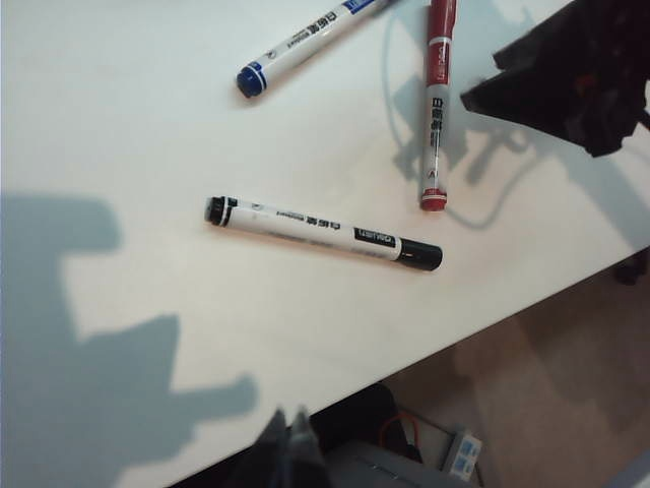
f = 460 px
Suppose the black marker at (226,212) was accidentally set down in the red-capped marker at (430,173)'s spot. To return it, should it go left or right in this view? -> left
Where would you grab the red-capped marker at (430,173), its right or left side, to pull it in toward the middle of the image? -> left
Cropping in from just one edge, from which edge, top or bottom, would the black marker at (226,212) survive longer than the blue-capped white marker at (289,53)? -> top
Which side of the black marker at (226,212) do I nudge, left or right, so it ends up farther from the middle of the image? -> right
